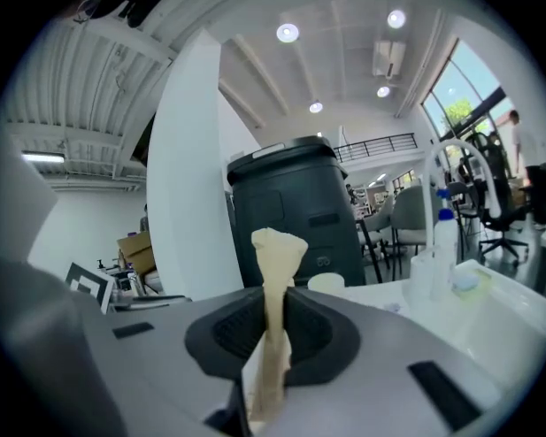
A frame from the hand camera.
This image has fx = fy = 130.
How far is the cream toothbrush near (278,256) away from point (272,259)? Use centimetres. Roughly 0.6 centimetres.
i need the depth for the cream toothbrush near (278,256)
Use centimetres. About 11.0 centimetres.
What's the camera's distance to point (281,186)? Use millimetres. Close to 526 millimetres.
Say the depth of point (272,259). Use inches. I'd say 4.3 inches.
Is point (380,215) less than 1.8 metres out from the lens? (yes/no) yes
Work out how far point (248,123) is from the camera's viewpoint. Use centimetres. About 525.8 centimetres from the camera.
